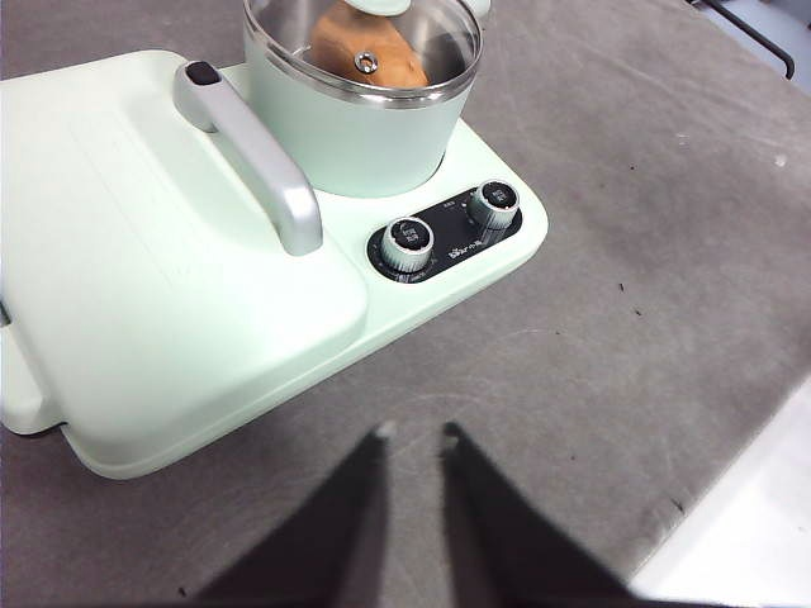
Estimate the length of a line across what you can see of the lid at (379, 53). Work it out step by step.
Physical size ≈ 14.6 cm
Edges: (264, 53), (479, 53)
Size in the image = 479 - 264 = 215 px
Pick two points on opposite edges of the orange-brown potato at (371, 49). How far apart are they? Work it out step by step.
Physical size ≈ 7.4 cm
Edges: (315, 28), (424, 70)
Size in the image = √((424 - 315)² + (70 - 28)²) = 117 px
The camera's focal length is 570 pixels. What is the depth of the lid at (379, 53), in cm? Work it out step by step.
Distance = focal length × physical size / size in the image = 570 × 14.6 / 215 = 38.7 cm
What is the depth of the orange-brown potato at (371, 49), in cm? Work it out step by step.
Distance = focal length × physical size / size in the image = 570 × 7.4 / 117 = 36.1 cm
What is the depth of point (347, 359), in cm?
35.2
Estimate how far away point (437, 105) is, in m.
0.364
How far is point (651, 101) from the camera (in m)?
0.675
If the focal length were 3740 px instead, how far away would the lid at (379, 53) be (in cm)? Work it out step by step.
Distance = focal length × physical size / size in the image = 3740 × 14.6 / 215 = 254.0 cm
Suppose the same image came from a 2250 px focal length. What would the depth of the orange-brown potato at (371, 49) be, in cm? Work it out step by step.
Distance = focal length × physical size / size in the image = 2250 × 7.4 / 117 = 142.3 cm
